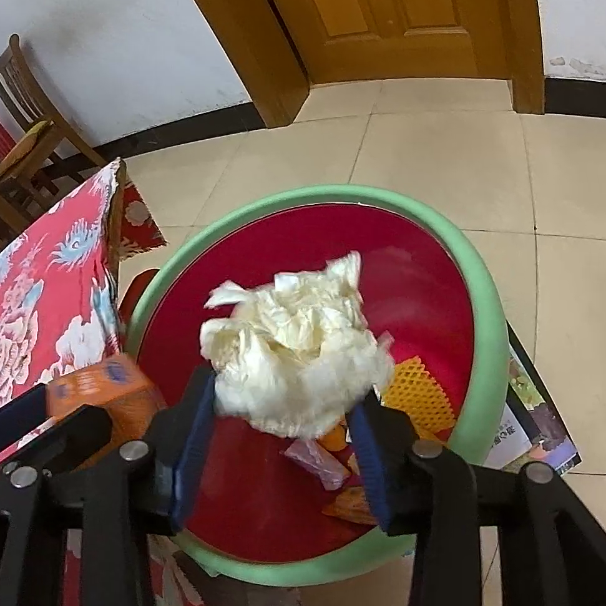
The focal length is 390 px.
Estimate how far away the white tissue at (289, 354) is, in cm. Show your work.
Real span ≈ 4.7 cm
Edge pixels: (217, 372), (372, 335)
Span in the image = √((372 − 217)² + (372 − 335)²) = 159 px
Distance from the camera = focal length × real span ÷ span in the image = 390 × 4.7 ÷ 159 = 11.5 cm
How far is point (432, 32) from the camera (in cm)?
101.9
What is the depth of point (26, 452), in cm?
10.6
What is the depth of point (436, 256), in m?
0.209
